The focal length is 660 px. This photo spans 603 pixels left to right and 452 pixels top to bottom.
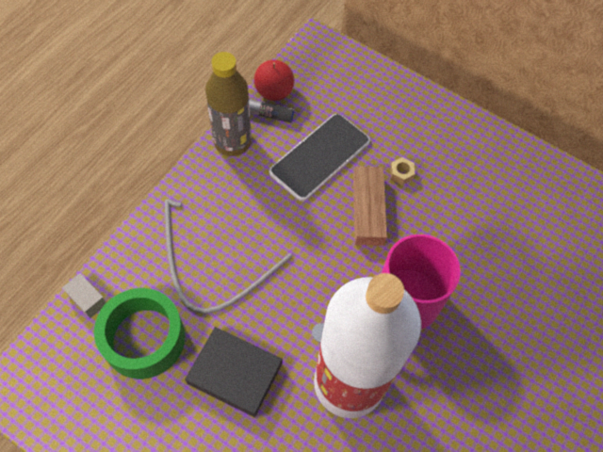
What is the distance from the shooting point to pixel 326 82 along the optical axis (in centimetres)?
102.3

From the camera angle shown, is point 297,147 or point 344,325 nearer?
point 344,325

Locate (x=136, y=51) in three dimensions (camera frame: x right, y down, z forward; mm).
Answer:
(-464, -491, 1858)

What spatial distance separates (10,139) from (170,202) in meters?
1.000

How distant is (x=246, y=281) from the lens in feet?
2.849

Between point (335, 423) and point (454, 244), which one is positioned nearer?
point (335, 423)

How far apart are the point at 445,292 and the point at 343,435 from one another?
0.710ft

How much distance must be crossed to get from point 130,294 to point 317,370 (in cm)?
24.9

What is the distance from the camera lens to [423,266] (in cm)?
85.5

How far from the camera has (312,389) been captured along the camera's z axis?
0.806 metres

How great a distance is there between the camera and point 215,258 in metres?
0.882

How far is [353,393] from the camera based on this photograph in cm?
67.7

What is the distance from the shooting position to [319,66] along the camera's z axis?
1.037 meters

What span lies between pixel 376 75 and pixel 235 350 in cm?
49.4

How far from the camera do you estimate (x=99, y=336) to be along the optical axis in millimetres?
780

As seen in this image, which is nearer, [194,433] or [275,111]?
[194,433]

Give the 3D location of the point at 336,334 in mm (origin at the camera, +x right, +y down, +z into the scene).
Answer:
(32, 98, 587)
